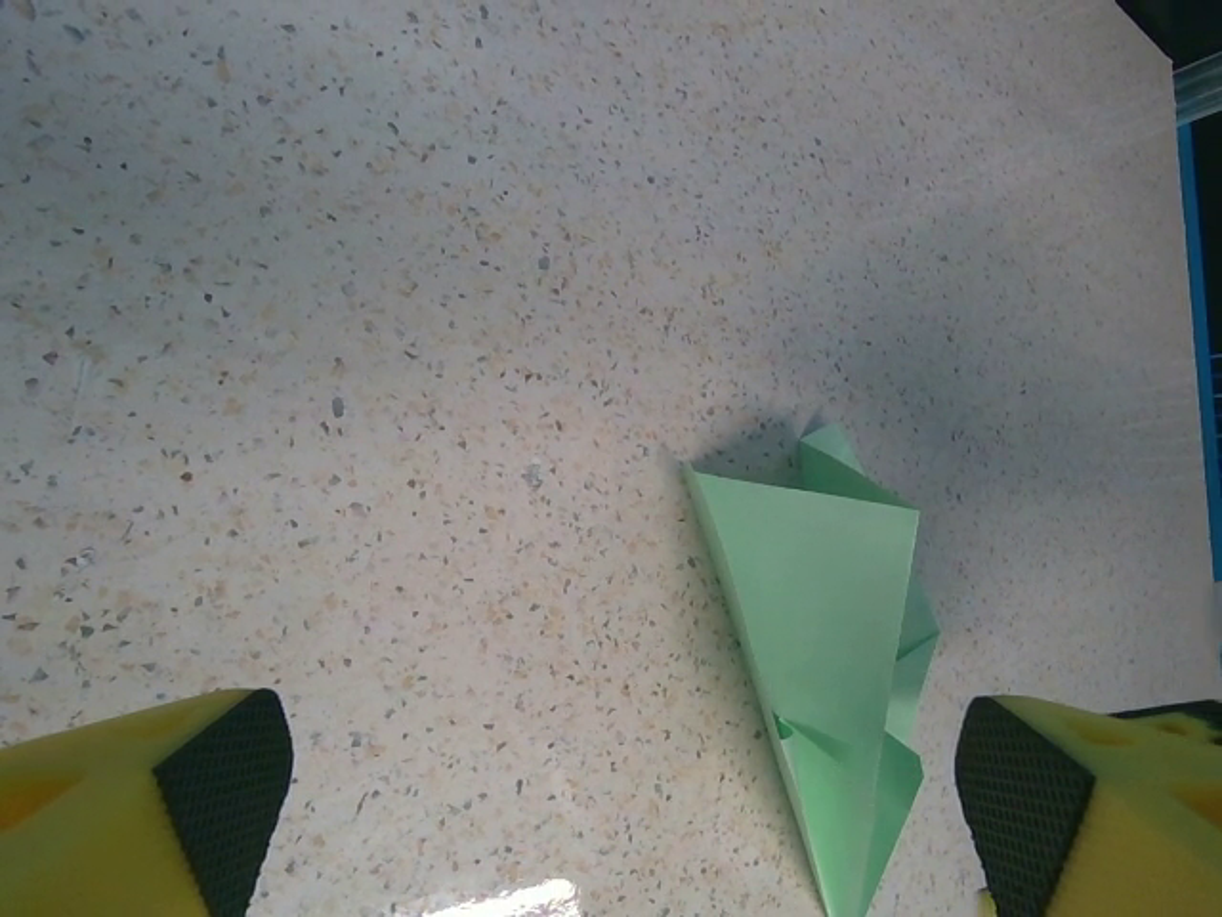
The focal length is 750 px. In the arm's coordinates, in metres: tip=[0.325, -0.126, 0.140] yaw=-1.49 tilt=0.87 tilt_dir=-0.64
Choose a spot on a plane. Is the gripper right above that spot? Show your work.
Plane: at (821, 631)
Going straight down, the gripper lands at: (322, 643)
Gap right in the picture: about 0.170 m
Gap up in the picture: about -0.004 m
Picture right, in the arm's axes = (cos(yaw), sin(yaw)) = (cos(-1.49), sin(-1.49)) = (0.081, -0.997)
Picture up, in the arm's axes = (-sin(yaw), cos(yaw)) = (0.997, 0.081)
Move = gap right * picture right + gap up * picture up = 0.170 * (0.081, -0.997) + (-0.004) * (0.997, 0.081) = (0.010, -0.170) m
New position = tip + move = (0.325, -0.126) + (0.010, -0.170) = (0.335, -0.296) m
Length of the move = sqrt(0.010^2 + (-0.170)^2) = 0.170 m
Lined up (within 0.02 m)? 0.170 >= 0.02, so no
